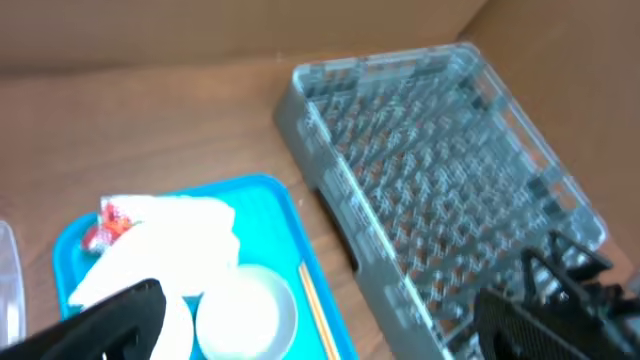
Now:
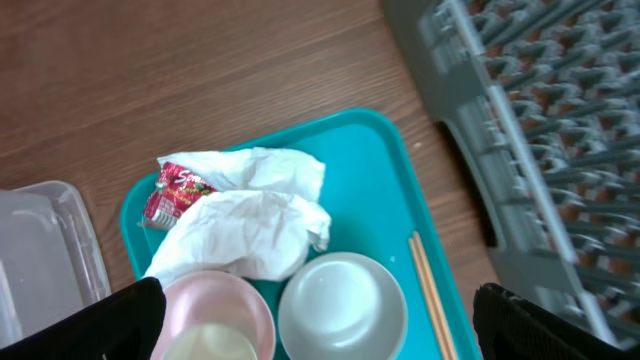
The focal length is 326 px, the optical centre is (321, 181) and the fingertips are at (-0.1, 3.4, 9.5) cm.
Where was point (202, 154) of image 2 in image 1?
[138, 197]
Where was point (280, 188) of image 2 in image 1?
[200, 223]
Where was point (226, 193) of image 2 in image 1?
[156, 225]
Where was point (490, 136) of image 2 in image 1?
[343, 189]
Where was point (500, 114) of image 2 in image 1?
[346, 173]
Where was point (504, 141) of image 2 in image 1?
[350, 190]
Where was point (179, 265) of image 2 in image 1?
[110, 281]
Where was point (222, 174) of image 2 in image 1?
[153, 213]
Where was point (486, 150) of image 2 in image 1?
[342, 199]
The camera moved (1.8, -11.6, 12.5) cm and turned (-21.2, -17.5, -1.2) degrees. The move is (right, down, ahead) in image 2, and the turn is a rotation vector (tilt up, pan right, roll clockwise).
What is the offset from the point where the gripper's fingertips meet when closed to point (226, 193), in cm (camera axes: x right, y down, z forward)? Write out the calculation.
Same point in image 1: (156, 225)
Lens distortion: small
Without the rotation = (156, 225) rotated by (21.2, 17.5, 1.2) degrees = (267, 101)
Disparity in y = 101 - 193 = -92 px
Pixels from centre = 101 - 181 = -80 px
Depth = (focal length × move down - pixels from centre × move ahead) / disparity = (326 × (-11.6) - (-80) × 12.5) / (-92) = (-3781.6 - (-1000)) / (-92) = -2781.6 / (-92) = 30.2 cm
Right of the camera = (x - centre x) × depth / focal length = (226 - 321) × 30.2 / 326 = -8.8 cm
Down from the camera = (y - centre y) × depth / focal length = (193 - 181) × 30.2 / 326 = 1.1 cm
Offset = (right, down, depth) - fingertips = (-8.8, 1.1, 30.2) - (-0.1, 3.4, 9.5) = (-8.7, -2.3, 20.7) cm
Would closing now pinch that exact spot? no
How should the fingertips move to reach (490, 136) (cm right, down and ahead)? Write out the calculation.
Same point in image 1: (343, 189)
Lens distortion: small
Without the rotation = (343, 189) rotated by (21.2, 17.5, 1.2) degrees = (456, 60)
Disparity in y = 60 - 136 = -76 px
Pixels from centre = 60 - 181 = -121 px
Depth = (focal length × move down - pixels from centre × move ahead) / disparity = (326 × (-11.6) - (-121) × 12.5) / (-76) = (-3781.6 - (-1512.5)) / (-76) = -2269.1 / (-76) = 29.9 cm
Right of the camera ≈ 15.7 cm
Down from the camera ≈ -4.2 cm
Offset = (right, down, depth) - fingertips = (15.7, -4.2, 29.9) - (-0.1, 3.4, 9.5) = (15.8, -7.6, 20.4) cm
Would closing now pinch that exact spot? no
